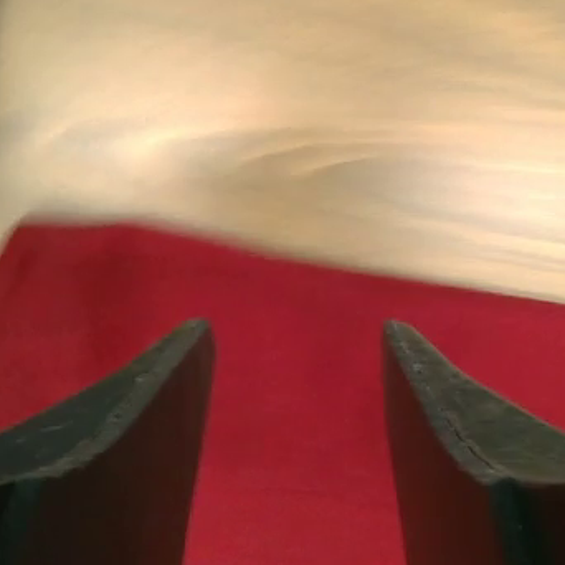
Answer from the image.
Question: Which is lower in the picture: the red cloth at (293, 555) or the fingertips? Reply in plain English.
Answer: The red cloth at (293, 555) is lower in the picture.

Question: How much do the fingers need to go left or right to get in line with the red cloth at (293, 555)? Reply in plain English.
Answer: From here, 0.5 centimeters to the left.

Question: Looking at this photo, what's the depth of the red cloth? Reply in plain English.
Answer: 24.5 centimeters or so.

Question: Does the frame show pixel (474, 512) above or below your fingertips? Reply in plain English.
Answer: In the frame, pixel (474, 512) is below the fingertips.

